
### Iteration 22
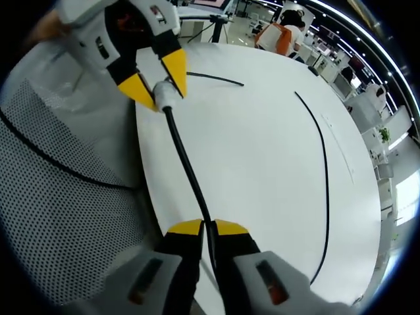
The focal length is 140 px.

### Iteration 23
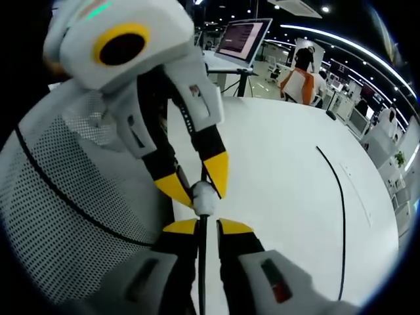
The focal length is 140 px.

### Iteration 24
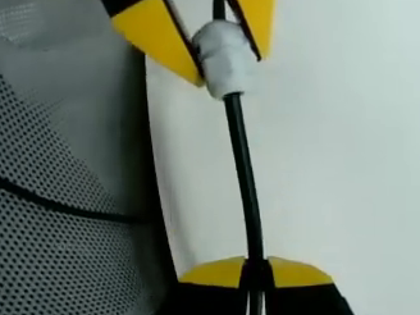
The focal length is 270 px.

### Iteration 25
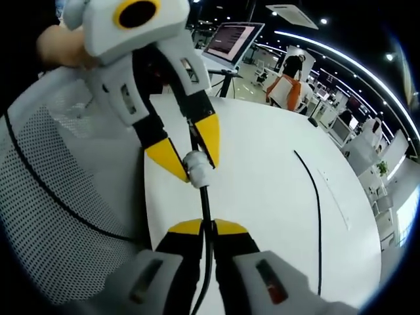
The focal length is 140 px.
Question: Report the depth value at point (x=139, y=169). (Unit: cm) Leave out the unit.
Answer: 26.3

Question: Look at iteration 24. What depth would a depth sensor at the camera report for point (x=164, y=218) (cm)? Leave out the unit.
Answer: 19.0

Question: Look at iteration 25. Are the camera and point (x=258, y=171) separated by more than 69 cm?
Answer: No.

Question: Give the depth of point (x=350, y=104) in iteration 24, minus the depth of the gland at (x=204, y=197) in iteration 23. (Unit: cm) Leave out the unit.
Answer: 10.9

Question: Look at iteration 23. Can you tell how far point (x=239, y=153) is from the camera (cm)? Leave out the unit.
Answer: 32.7

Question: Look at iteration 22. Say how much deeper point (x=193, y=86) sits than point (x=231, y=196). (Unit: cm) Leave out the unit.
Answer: 8.3

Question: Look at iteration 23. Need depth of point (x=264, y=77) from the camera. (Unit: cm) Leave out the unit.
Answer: 410.8

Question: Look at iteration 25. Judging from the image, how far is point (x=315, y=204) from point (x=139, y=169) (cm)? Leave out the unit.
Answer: 46.6

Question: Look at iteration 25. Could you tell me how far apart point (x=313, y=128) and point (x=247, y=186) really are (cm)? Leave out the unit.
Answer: 80.0

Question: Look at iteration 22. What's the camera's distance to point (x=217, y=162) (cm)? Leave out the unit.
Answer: 21.6

